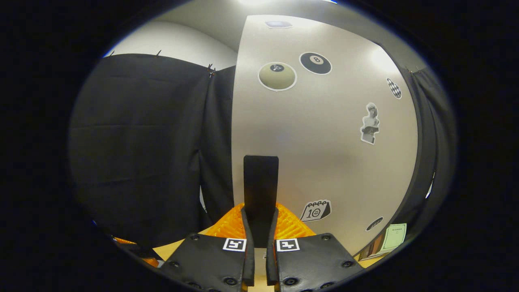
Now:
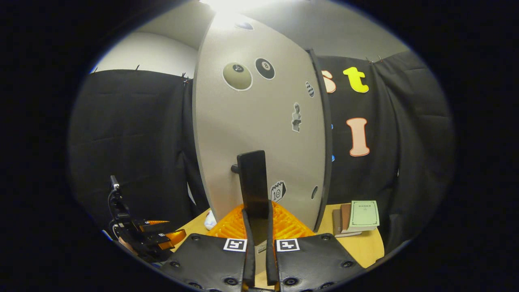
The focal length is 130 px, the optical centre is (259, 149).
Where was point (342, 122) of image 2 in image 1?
hidden
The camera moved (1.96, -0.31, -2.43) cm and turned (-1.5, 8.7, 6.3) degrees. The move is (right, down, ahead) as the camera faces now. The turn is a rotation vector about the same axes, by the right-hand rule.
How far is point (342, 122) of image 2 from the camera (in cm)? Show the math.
Match in image 1: hidden, so can't triangulate
Depth ~ 61.9 cm
